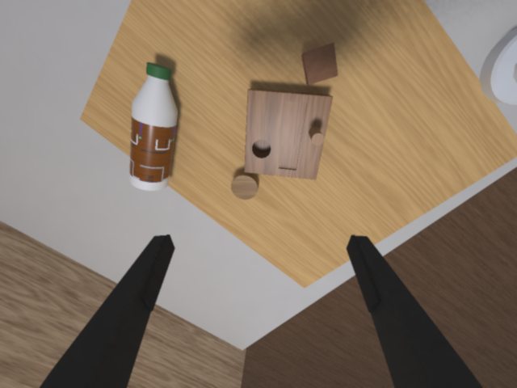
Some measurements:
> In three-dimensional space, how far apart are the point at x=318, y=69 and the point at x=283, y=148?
10.7 centimetres
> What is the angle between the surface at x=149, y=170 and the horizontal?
24°
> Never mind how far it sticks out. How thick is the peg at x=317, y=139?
1.5 centimetres
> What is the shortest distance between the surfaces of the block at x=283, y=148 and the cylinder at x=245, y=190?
0.9 centimetres
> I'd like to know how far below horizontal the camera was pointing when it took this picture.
62°
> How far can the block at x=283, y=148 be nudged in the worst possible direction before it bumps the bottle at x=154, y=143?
10.3 centimetres
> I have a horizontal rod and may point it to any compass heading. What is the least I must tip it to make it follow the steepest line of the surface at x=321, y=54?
0°
